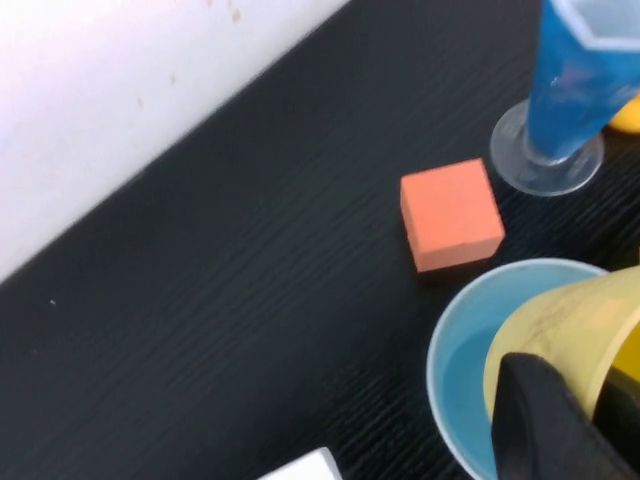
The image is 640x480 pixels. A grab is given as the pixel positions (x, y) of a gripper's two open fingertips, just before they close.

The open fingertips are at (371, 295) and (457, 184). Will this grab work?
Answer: No

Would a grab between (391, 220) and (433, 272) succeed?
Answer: No

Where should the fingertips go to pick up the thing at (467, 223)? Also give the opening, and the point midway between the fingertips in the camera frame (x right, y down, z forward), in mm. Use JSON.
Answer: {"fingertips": [[386, 184], [469, 296]], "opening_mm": 74, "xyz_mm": [53, -5, 310]}

